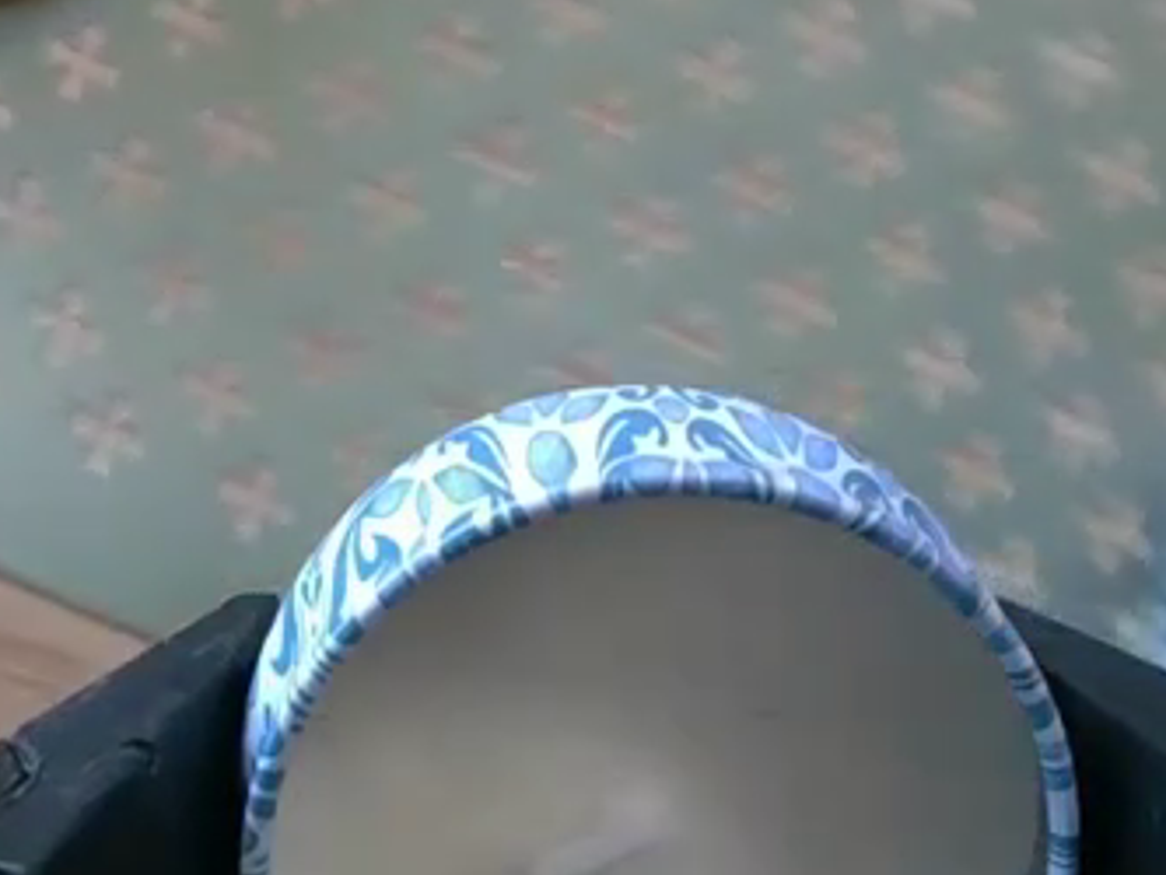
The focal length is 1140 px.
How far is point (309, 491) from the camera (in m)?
0.116
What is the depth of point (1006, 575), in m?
0.119
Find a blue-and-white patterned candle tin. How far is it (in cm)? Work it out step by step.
Pixel: (660, 817)
Opposite edges: (246, 735), (1062, 735)
Apparent span = 1062 - 246 = 816 px
Real span ≈ 5.8 cm
Distance = focal length · real span / apparent span = 1140 · 5.8 / 816 = 8.1 cm
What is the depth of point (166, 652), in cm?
9.1
